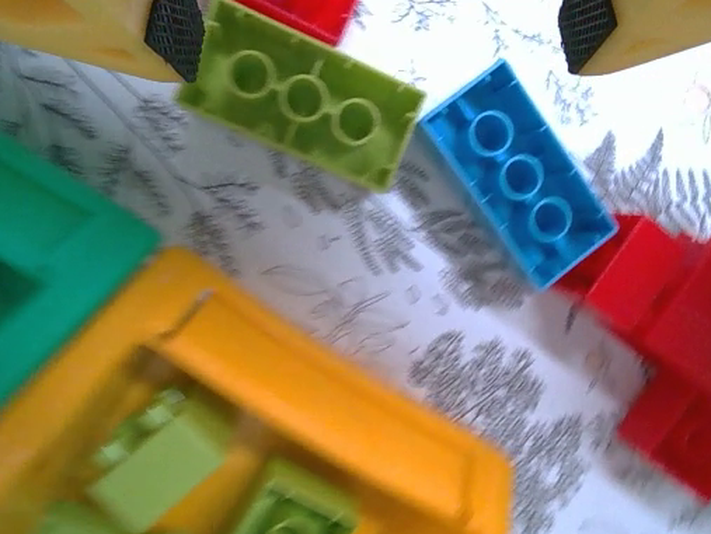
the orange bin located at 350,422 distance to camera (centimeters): 14.8
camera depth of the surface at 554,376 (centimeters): 19.3
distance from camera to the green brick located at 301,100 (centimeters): 15.7
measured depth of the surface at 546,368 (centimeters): 19.3
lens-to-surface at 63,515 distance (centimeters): 16.2
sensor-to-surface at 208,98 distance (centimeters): 15.5
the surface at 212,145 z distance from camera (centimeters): 17.5
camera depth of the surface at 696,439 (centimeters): 17.8
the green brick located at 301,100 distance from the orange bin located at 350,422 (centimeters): 9.1
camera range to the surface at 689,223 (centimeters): 19.0
